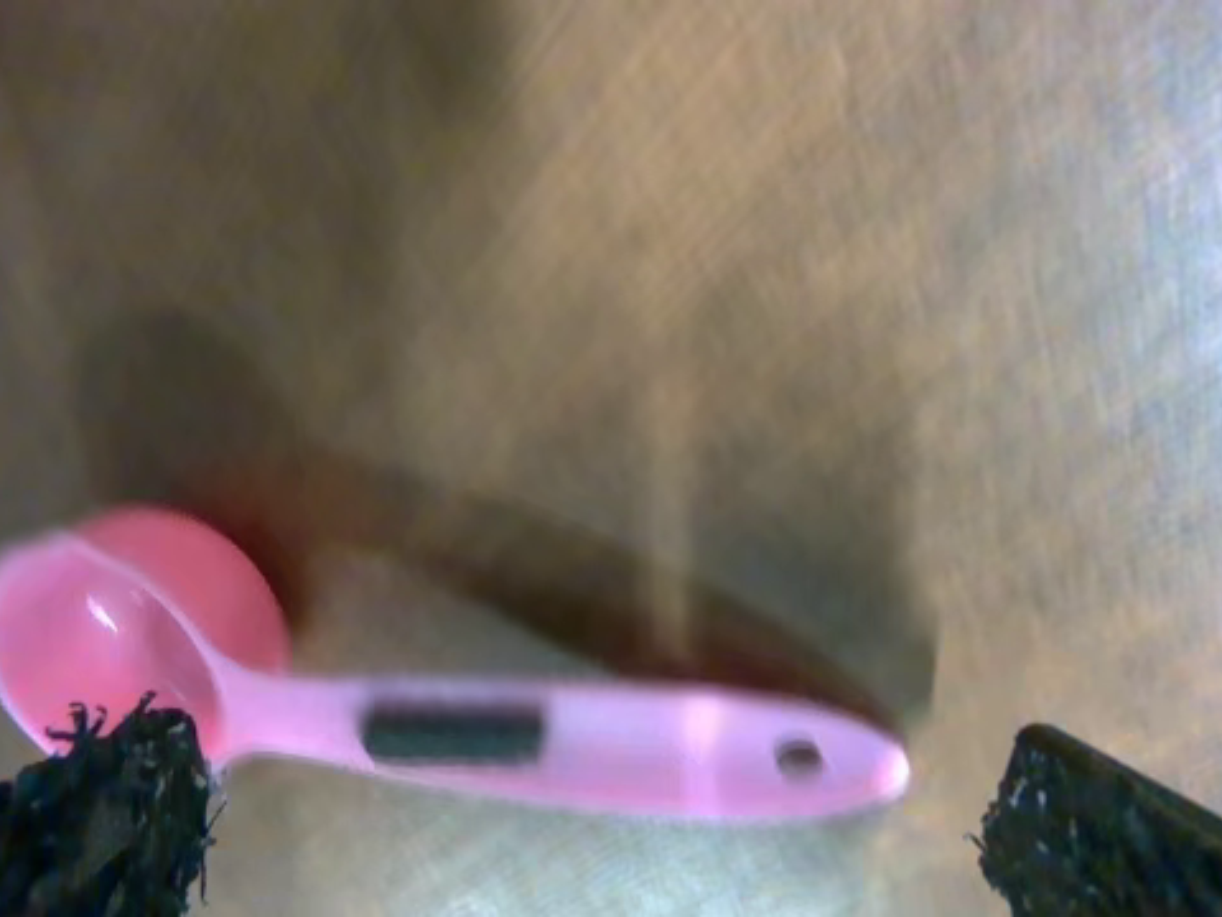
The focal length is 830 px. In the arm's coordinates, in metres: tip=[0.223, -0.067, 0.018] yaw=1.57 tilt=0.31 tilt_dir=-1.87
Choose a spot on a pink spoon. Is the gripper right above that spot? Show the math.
Pink spoon: pixel (123, 610)
Going straight down, the gripper lands at: (671, 630)
Error right in the image ≈ -0.093 m
Error up in the image ≈ -0.006 m (measured parallel to the ground, though from here the point appears above the landing spot)
Image right, in the arm's axes = (cos(yaw), sin(yaw)) = (cos(1.57), sin(1.57)) = (0.001, 1.000)
Image up, in the arm's axes = (-sin(yaw), cos(yaw)) = (-1.000, 0.001)
Move = error right × image right + error up × image up = -0.093 × (0.001, 1.000) + (-0.006) × (-1.000, 0.001) = (0.006, -0.093) m
Target = tip + move = (0.223, -0.067) + (0.006, -0.093) = (0.229, -0.160) m
Distance to move = √(0.006² + (-0.093)²) = 0.093 m
Lined up (within 0.02 m)? 0.093 ≥ 0.02, so no
